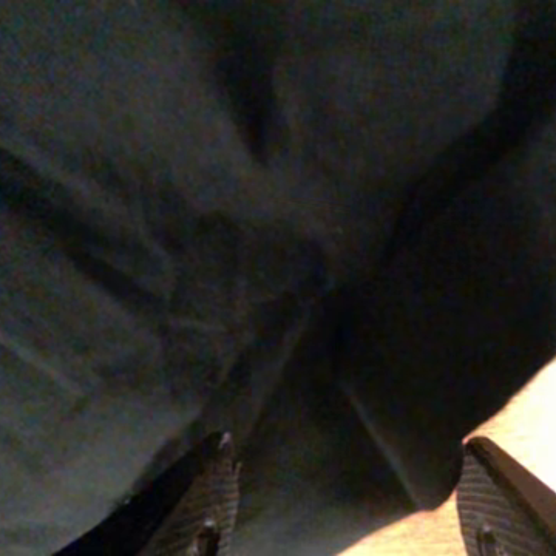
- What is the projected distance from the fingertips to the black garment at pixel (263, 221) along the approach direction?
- 46 mm
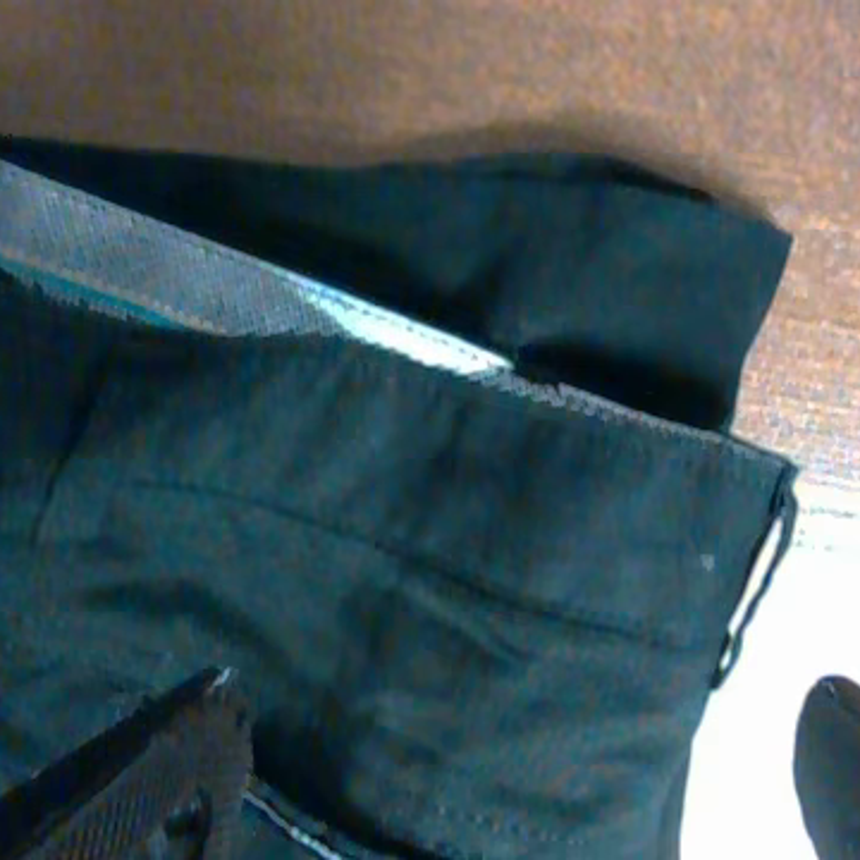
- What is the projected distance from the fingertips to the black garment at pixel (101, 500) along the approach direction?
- 90 mm
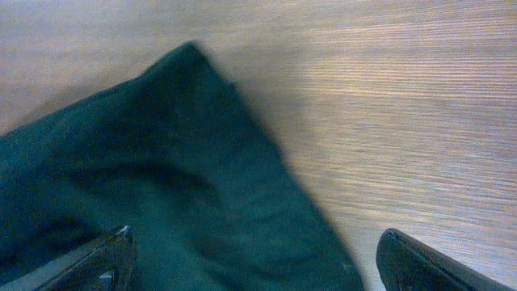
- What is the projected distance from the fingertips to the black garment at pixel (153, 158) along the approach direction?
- 154 mm
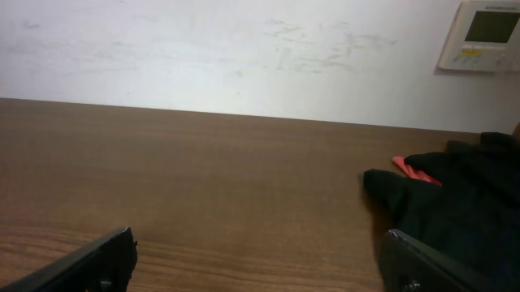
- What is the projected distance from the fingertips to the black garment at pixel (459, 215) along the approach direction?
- 187 mm
